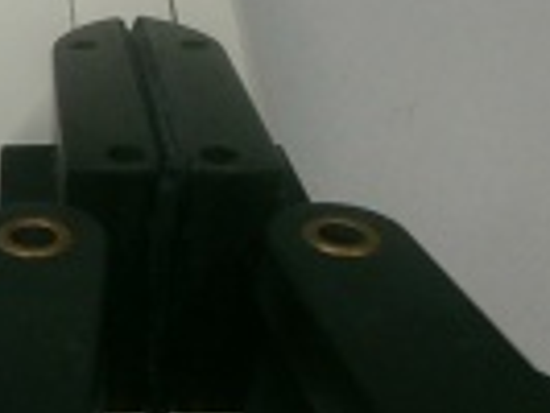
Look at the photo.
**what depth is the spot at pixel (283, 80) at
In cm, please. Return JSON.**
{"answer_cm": 14.7}

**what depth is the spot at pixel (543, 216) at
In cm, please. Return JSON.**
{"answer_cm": 14.0}

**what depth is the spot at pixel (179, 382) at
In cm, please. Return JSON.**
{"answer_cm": 9.0}

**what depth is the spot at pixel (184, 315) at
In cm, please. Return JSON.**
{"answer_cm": 8.7}

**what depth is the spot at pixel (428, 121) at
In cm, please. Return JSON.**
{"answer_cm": 14.5}

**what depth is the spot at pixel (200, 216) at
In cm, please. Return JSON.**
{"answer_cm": 8.4}

